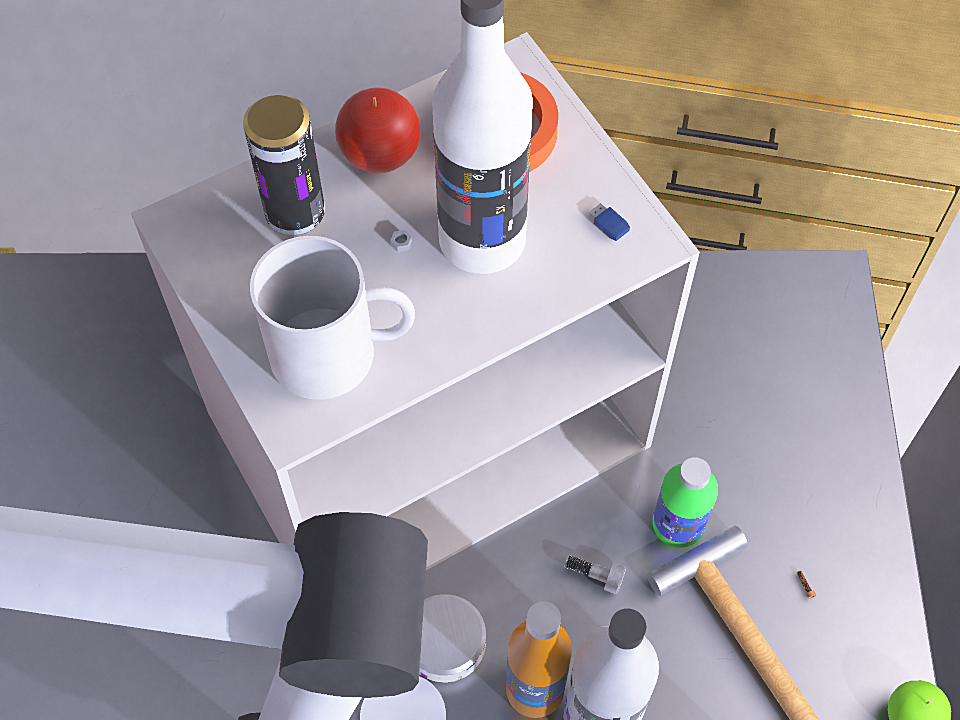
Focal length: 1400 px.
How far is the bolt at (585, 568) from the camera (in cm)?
147.1
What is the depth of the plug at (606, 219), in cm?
129.5
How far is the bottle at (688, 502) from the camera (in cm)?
140.0
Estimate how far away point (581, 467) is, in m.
1.55
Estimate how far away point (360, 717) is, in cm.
141.9
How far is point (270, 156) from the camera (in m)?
1.12
